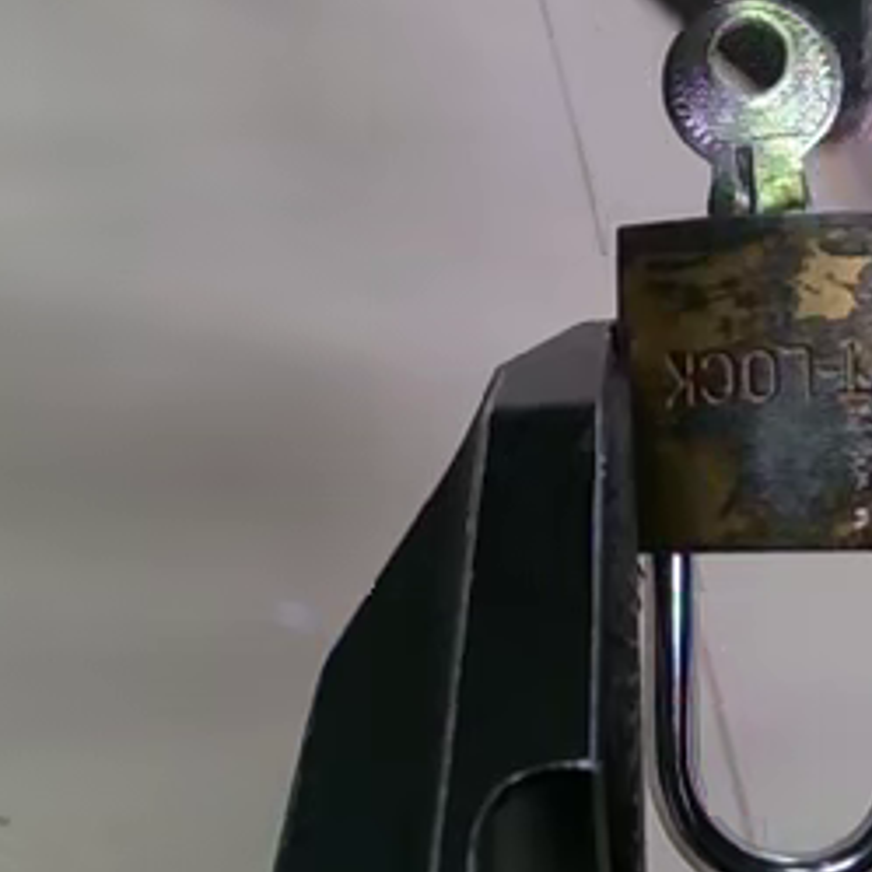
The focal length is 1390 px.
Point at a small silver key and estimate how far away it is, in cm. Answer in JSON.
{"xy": [751, 96], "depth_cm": 10.0}
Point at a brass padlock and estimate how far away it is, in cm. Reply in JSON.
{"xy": [789, 376], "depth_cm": 9.3}
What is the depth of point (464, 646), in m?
0.07
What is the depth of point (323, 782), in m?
0.06
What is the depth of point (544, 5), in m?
0.40
